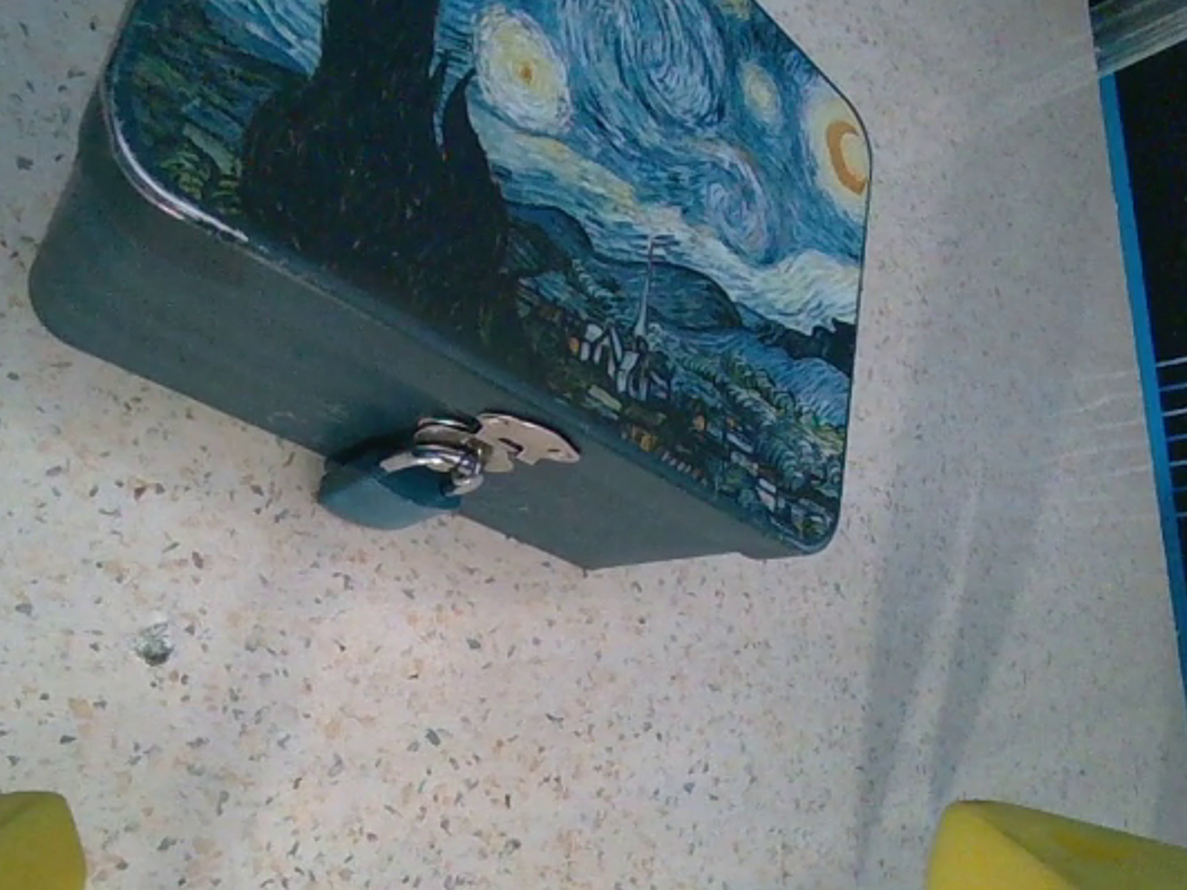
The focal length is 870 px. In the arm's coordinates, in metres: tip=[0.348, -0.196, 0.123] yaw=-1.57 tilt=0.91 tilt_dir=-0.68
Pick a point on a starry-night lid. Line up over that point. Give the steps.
Starry-night lid: at (602, 182)
Where the gripper would land: (166, 766)
Error right in the image ≈ 0.050 m
Error up in the image ≈ 0.113 m
Image right, in the arm's axes = (cos(yaw), sin(yaw)) = (cos(-1.57), sin(-1.57)) = (0.001, -1.000)
Image up, in the arm's axes = (-sin(yaw), cos(yaw)) = (1.000, 0.001)
Move = error right × image right + error up × image up = 0.050 × (0.001, -1.000) + 0.113 × (1.000, 0.001) = (0.113, -0.050) m
New position = tip + move = (0.348, -0.196) + (0.113, -0.050) = (0.461, -0.246) m
Distance to move = √(0.113² + (-0.050)²) = 0.124 m
Lined up before the move (within 0.02 m)? 0.124 ≥ 0.02, so no
